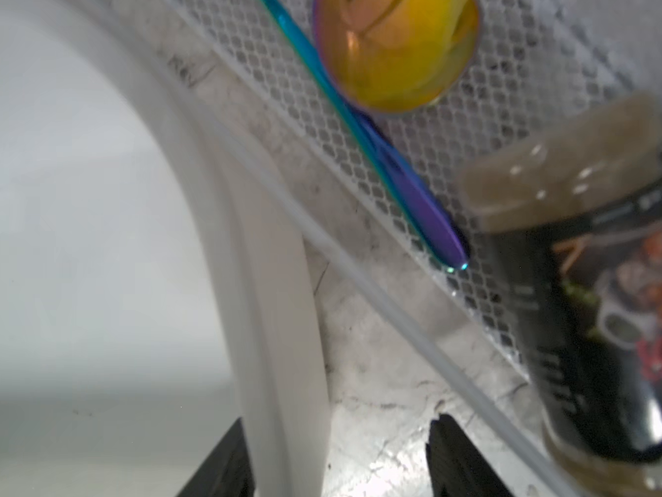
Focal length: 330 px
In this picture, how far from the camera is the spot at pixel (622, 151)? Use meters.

About 0.058 meters.

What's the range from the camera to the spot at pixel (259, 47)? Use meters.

About 0.109 meters.

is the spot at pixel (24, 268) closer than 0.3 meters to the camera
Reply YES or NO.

YES.

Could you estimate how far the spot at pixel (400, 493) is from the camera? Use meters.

About 0.126 meters.

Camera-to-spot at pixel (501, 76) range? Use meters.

About 0.090 meters.

